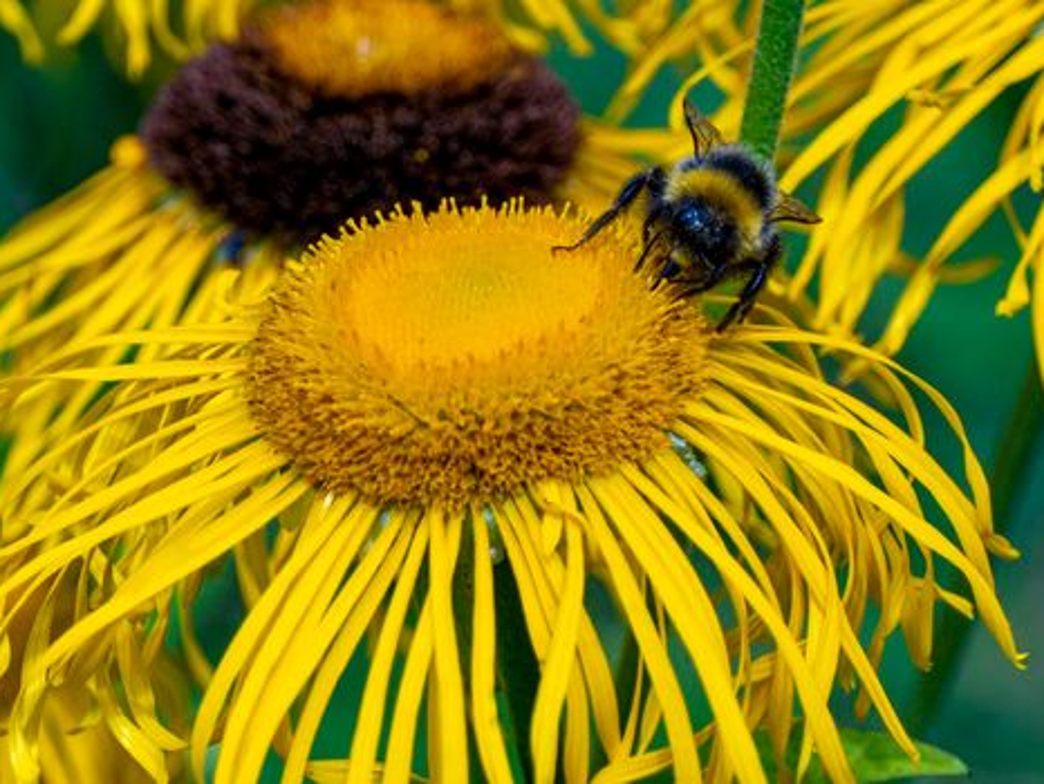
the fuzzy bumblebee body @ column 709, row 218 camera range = 8 in
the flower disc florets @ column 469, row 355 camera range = 7 in
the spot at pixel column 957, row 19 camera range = 8 in
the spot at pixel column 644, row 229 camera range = 8 in
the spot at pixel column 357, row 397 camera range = 7 in
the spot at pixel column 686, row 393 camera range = 7 in
